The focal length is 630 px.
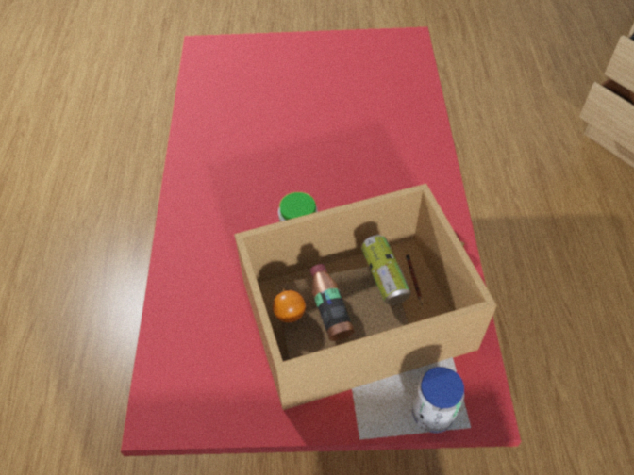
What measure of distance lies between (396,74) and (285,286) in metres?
0.78

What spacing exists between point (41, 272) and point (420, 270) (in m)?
1.39

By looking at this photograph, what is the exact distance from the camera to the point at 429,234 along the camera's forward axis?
130.8 cm

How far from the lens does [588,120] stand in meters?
2.26

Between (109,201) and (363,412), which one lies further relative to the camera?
(109,201)

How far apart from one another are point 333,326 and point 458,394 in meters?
0.24

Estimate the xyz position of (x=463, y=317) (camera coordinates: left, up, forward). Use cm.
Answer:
(-25.6, -13.9, 111.3)

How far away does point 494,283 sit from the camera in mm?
2084

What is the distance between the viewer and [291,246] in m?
1.29

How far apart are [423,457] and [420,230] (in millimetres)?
738

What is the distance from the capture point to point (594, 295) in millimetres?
2052

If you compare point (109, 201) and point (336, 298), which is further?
point (109, 201)

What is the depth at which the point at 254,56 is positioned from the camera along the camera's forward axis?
1813 millimetres

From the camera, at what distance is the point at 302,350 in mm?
1176

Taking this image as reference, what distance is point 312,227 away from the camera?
4.134ft

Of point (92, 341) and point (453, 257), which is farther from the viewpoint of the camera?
point (92, 341)

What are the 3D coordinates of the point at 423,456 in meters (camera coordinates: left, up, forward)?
(-0.291, -0.603, 1.751)

